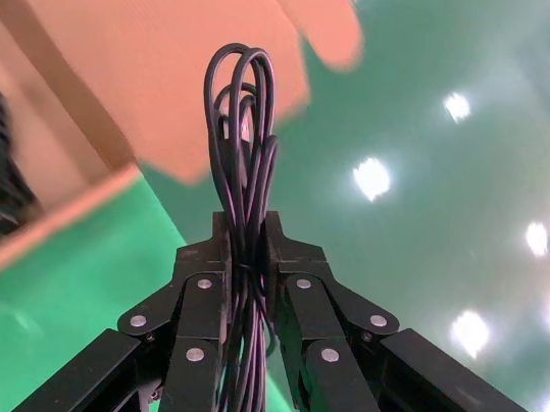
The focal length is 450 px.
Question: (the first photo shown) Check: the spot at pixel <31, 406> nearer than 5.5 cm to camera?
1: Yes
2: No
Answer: 2

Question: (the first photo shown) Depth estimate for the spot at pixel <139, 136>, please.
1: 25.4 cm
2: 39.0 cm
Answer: 2

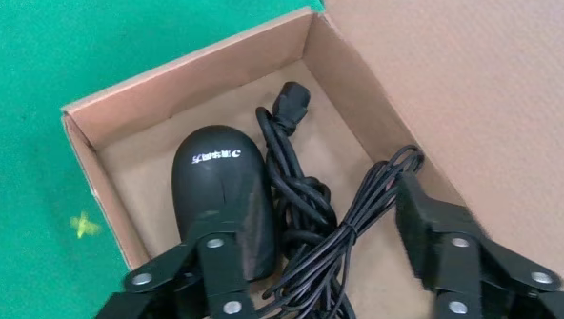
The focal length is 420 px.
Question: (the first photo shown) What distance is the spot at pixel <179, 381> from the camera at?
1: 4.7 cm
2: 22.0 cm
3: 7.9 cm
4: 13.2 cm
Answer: 3

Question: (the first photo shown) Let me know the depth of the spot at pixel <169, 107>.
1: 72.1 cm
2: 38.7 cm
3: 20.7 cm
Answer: 2

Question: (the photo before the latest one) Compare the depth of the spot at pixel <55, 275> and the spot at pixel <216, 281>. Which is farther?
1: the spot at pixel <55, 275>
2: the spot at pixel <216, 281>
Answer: 1

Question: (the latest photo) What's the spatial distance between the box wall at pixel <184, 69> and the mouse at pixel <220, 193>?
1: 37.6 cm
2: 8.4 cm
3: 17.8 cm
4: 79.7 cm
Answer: 2

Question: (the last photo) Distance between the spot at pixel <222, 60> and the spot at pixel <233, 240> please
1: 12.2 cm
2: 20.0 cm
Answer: 2

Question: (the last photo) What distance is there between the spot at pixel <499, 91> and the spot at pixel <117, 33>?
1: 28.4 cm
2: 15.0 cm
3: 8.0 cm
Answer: 1

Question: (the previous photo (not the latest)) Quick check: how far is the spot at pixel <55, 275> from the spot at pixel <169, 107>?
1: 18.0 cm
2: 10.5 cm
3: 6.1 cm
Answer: 1

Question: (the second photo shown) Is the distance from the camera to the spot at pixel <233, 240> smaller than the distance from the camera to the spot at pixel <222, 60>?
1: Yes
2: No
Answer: 1

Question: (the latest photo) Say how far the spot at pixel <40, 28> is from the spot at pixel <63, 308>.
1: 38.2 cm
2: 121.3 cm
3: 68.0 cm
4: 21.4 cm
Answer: 4

